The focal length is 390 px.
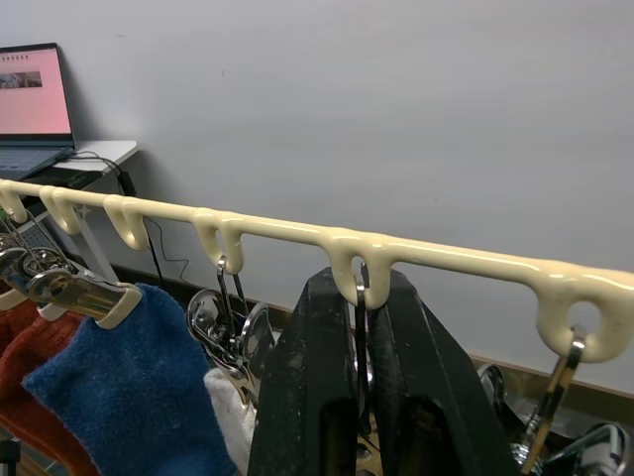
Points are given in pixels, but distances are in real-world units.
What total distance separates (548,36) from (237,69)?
0.54 m

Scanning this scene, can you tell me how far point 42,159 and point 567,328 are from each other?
1108 millimetres

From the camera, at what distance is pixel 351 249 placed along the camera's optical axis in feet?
0.25

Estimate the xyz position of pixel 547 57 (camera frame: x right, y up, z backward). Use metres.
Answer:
(0.334, 0.258, -0.560)

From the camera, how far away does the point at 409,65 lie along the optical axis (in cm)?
64.4

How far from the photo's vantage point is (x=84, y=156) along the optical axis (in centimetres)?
91.6

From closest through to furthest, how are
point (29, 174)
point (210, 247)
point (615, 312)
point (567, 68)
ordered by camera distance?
point (615, 312), point (210, 247), point (567, 68), point (29, 174)

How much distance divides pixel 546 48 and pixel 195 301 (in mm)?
641

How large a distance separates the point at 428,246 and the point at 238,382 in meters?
0.07

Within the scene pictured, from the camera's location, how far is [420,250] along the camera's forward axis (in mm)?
72

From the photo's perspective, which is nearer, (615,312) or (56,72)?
(615,312)

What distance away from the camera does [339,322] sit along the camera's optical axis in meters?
0.07

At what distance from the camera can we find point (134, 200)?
0.11 m

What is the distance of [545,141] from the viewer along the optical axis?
62.3 cm

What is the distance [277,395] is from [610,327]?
6.0cm

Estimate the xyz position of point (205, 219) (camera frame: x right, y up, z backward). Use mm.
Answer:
(-28, 4, -98)

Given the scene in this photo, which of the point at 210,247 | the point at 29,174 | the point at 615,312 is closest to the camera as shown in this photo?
the point at 615,312

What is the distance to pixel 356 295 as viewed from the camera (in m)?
0.08

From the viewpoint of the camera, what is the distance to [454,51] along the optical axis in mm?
604

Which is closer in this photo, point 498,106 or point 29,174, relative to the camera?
point 498,106

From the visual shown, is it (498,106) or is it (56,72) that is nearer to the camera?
(498,106)

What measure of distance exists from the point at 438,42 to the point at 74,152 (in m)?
0.86

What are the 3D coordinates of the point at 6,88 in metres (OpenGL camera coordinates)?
(-0.786, 0.365, -0.962)
